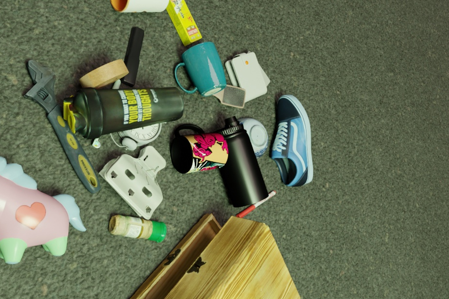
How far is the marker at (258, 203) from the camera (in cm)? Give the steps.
Opposite edges: (237, 217), (276, 192)
Actual size across the view ≈ 11.2 cm
Size in pixels = sqrt((276 - 237)^2 + (217 - 192)^2) = 46 px
Focal length ≈ 440 px
Depth = focal length * actual size / size in pixels = 440 * 11.2 / 46 = 107.1 cm
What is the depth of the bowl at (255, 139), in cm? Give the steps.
Opposite edges: (242, 117), (261, 156)
Actual size across the view ≈ 10.5 cm
Size in pixels = sqrt((261 - 242)^2 + (156 - 117)^2) = 43 px
Depth = focal length * actual size / size in pixels = 440 * 10.5 / 43 = 107.4 cm
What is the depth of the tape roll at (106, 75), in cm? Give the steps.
Opposite edges: (81, 86), (125, 64)
Actual size across the view ≈ 9.5 cm
Size in pixels = sqrt((125 - 81)^2 + (86 - 64)^2) = 49 px
Depth = focal length * actual size / size in pixels = 440 * 9.5 / 49 = 85.3 cm
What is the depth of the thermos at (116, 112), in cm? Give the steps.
Opposite edges: (63, 114), (183, 112)
Actual size across the view ≈ 22.9 cm
Size in pixels = sqrt((183 - 63)^2 + (114 - 112)^2) = 120 px
Depth = focal length * actual size / size in pixels = 440 * 22.9 / 120 = 84.0 cm
